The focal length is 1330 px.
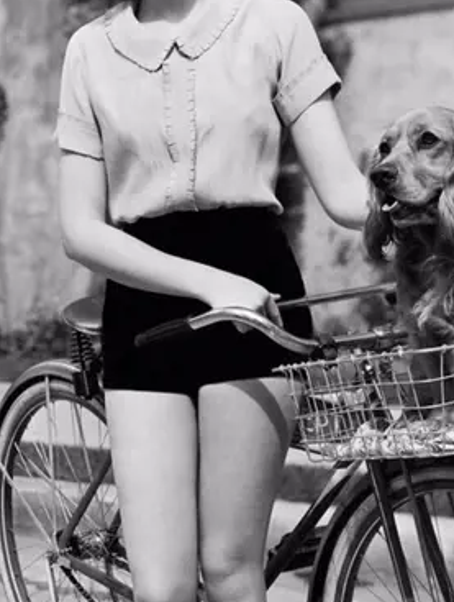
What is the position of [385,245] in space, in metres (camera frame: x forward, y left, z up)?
(2.30, -0.27, 0.10)

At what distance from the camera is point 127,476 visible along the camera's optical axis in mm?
2546

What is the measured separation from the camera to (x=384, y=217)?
7.37ft

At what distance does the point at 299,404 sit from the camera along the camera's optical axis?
8.07 feet

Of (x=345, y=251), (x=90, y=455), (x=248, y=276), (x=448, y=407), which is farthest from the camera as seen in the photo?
(x=345, y=251)

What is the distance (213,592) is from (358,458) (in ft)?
1.80

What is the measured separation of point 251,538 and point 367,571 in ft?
1.26

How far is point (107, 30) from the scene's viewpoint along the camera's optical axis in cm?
260

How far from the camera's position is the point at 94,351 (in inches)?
123

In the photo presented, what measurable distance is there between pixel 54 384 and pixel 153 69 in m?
1.02

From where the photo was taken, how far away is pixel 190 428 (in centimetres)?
255

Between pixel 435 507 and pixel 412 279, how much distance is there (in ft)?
1.51

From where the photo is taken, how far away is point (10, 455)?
11.5 feet

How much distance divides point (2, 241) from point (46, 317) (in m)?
0.76

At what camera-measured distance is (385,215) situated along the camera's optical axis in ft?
7.36

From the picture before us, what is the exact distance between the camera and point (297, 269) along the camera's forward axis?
105 inches

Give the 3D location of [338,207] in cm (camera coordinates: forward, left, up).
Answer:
(253, -21, 18)

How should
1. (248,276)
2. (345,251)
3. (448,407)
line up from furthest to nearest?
(345,251) → (248,276) → (448,407)

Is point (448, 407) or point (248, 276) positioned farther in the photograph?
point (248, 276)

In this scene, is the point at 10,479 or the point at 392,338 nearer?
the point at 392,338

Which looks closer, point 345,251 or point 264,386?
point 264,386

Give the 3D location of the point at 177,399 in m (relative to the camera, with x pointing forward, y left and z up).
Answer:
(2.53, 0.09, -0.19)

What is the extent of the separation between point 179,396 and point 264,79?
2.02 feet
